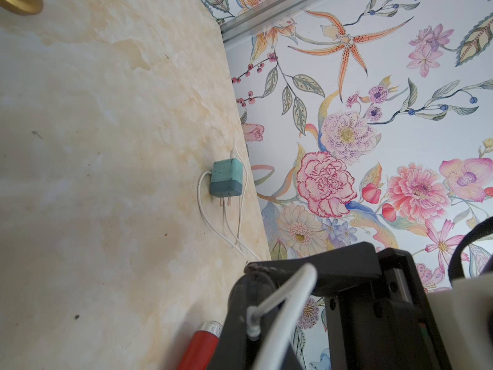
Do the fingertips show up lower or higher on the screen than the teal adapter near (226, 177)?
Lower

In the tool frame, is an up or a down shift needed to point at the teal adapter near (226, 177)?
Down

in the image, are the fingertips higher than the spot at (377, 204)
No

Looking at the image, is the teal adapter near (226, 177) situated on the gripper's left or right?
Left

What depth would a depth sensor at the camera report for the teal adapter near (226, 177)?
0.285 m

